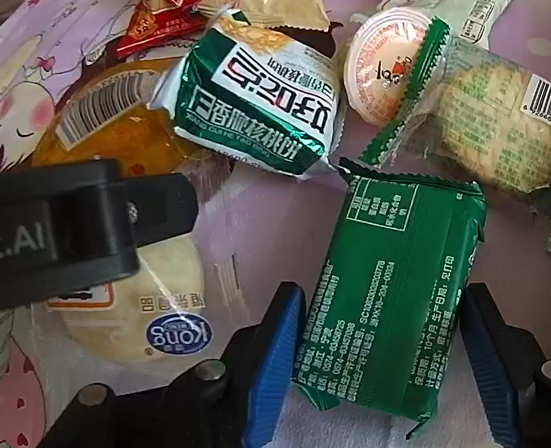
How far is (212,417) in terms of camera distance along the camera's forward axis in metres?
0.075

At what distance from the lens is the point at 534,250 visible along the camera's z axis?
0.118 metres

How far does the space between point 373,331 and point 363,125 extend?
0.089m

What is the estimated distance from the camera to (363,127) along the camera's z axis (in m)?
0.160

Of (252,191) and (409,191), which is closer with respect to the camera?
(409,191)

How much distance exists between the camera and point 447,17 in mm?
148

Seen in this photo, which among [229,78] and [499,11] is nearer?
[229,78]

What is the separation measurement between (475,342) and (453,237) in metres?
0.030

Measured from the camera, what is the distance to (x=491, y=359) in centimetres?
8.0

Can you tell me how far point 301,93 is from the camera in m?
0.131

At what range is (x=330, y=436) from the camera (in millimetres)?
118

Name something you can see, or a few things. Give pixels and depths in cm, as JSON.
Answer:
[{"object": "green packet", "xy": [395, 294], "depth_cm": 10.6}, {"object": "green-and-white walnut cake pack", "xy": [258, 108], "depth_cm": 12.2}]

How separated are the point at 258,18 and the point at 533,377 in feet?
0.609

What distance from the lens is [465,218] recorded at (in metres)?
0.107

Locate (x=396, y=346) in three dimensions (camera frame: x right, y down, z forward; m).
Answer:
(0.030, 0.033, 0.102)

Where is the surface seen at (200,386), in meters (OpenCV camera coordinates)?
(-0.017, 0.033, 0.081)

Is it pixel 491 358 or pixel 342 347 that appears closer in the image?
pixel 491 358

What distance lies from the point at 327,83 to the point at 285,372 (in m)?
0.098
